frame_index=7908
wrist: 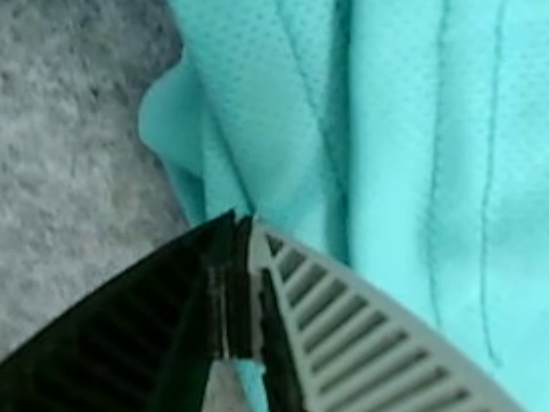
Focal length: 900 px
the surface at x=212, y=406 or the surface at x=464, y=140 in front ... the surface at x=464, y=140
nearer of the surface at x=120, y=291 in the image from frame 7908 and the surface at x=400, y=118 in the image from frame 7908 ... the surface at x=120, y=291 in the image from frame 7908
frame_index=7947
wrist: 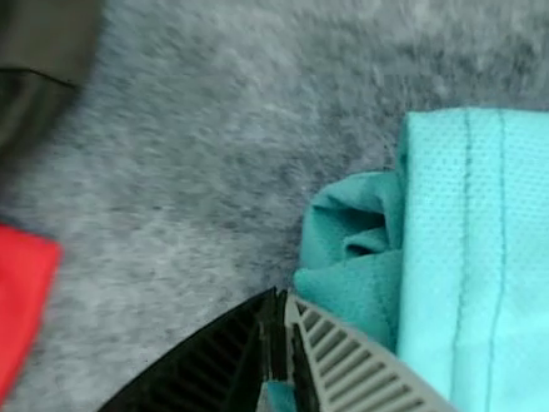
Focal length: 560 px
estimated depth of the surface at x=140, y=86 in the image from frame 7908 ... 15 centimetres
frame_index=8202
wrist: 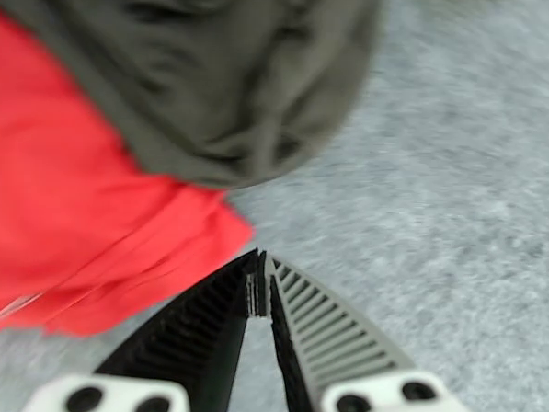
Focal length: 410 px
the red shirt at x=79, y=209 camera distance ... 15 centimetres
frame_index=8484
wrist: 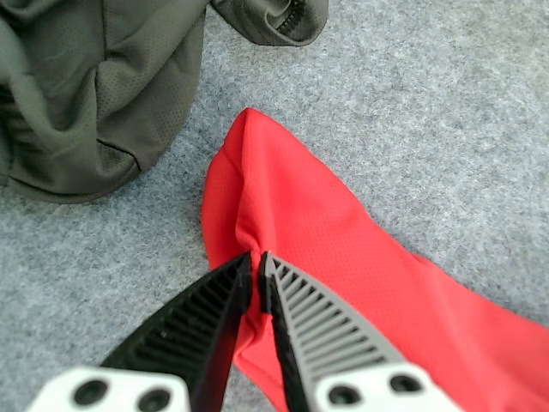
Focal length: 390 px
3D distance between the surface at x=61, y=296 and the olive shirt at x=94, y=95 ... 8 centimetres
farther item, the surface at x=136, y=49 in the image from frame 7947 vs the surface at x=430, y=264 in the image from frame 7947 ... the surface at x=136, y=49 in the image from frame 7947
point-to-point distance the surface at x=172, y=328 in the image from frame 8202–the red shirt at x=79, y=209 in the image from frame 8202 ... 8 centimetres
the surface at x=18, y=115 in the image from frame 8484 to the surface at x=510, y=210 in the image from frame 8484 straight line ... 21 centimetres
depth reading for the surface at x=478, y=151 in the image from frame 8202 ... 17 centimetres
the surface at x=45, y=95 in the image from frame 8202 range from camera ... 14 centimetres
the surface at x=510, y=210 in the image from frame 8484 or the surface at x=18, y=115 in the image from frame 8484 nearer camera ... the surface at x=18, y=115 in the image from frame 8484
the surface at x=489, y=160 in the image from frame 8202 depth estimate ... 17 centimetres
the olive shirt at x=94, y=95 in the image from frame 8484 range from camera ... 14 centimetres
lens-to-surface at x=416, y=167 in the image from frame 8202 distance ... 17 centimetres
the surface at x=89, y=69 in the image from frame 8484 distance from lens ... 15 centimetres
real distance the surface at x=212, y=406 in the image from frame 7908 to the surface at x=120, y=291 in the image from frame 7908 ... 7 centimetres
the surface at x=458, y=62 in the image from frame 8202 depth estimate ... 16 centimetres
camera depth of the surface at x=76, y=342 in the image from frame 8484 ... 14 centimetres
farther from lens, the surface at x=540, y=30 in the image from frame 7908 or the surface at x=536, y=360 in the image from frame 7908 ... the surface at x=536, y=360 in the image from frame 7908
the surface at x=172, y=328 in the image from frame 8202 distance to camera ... 9 centimetres
